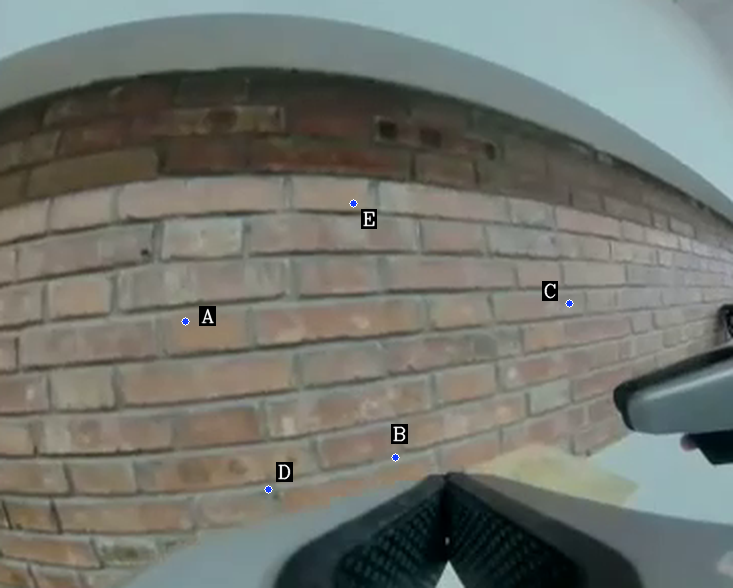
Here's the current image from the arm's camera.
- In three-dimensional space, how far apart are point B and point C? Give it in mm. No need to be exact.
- Somewhere around 440 millimetres.
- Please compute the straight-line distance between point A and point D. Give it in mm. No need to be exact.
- It's about 247 millimetres.
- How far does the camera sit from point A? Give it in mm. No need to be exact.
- The camera is 383 millimetres from point A.
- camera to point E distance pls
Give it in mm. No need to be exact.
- About 446 millimetres from the camera.
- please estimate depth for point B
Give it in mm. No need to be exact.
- Maybe 411 millimetres.
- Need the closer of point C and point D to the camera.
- Point D, I think.
